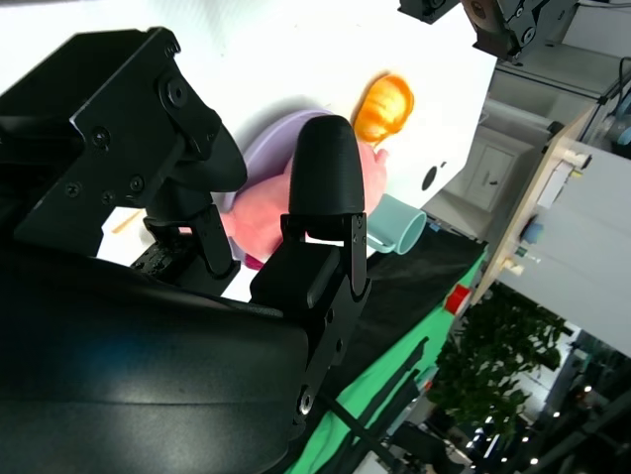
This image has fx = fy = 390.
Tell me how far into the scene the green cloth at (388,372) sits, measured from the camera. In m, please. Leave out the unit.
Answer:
1.05
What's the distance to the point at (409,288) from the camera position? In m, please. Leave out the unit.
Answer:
1.09
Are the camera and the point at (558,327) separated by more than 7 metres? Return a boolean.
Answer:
False
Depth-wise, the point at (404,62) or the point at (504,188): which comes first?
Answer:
point at (404,62)
